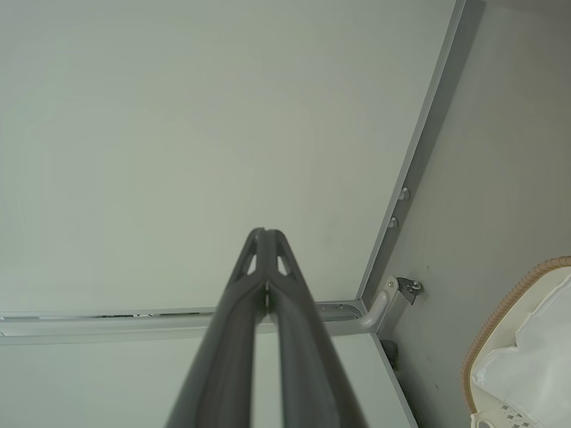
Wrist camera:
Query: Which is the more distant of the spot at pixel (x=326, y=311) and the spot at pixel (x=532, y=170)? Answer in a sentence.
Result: The spot at pixel (x=326, y=311) is more distant.
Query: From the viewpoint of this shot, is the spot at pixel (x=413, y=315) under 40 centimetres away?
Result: no
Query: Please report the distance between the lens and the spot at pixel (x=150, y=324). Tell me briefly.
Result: About 80.8 centimetres from the camera.
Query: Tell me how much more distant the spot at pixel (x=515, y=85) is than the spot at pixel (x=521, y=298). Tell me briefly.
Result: Close to 15.1 centimetres.
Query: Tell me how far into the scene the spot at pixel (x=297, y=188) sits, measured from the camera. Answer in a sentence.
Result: I'd say 72.4 centimetres.
